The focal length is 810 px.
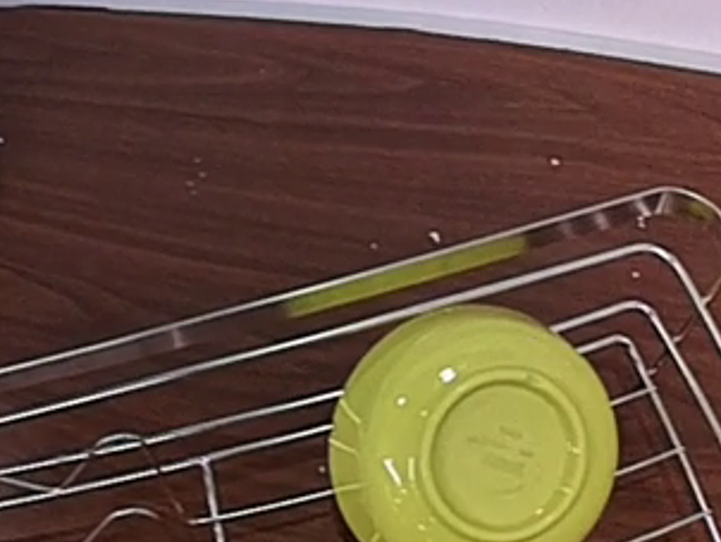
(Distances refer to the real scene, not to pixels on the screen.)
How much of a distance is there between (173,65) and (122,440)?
25.9 cm

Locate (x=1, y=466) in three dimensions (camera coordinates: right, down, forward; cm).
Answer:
(-16.9, 9.6, 35.3)

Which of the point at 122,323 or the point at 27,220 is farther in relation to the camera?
the point at 27,220

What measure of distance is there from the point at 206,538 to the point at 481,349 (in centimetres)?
15.0

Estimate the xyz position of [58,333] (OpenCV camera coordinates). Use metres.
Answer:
(-0.154, 0.033, 0.395)

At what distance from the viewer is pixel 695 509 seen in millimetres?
330

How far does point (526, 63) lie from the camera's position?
49.1 centimetres

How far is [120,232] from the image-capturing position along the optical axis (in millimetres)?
429

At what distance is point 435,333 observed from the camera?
0.29 metres

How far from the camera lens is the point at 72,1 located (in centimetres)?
56.4

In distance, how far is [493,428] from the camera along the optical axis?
266 millimetres

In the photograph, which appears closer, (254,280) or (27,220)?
(254,280)

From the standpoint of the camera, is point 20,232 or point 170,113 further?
point 170,113

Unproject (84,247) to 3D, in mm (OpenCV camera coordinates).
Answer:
(-150, -13, 425)

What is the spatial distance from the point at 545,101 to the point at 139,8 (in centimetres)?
29.3

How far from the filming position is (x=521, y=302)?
1.300 feet

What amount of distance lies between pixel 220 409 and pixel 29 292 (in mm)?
131

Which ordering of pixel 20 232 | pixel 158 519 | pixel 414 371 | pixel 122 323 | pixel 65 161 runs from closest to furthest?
pixel 414 371
pixel 158 519
pixel 122 323
pixel 20 232
pixel 65 161

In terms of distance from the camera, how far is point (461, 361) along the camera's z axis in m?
0.28

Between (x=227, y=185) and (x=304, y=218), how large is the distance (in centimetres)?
5.1

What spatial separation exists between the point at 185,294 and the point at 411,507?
18.9 cm

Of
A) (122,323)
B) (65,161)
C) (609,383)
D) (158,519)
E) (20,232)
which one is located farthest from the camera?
(65,161)

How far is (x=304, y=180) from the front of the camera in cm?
44.5
